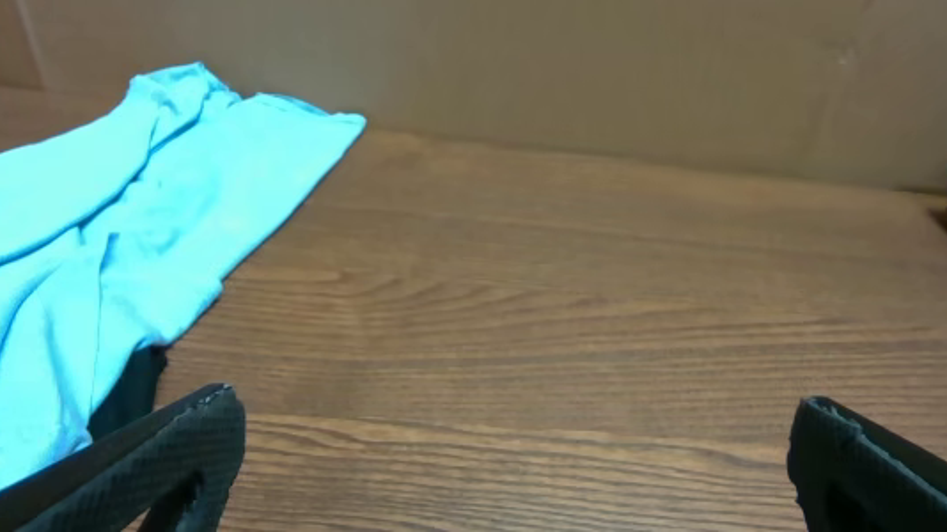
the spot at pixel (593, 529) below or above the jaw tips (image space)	Below
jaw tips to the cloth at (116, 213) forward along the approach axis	27.3 cm
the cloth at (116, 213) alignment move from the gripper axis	Left: 27.3 cm, down: 9.6 cm
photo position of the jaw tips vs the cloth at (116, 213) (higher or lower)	Lower
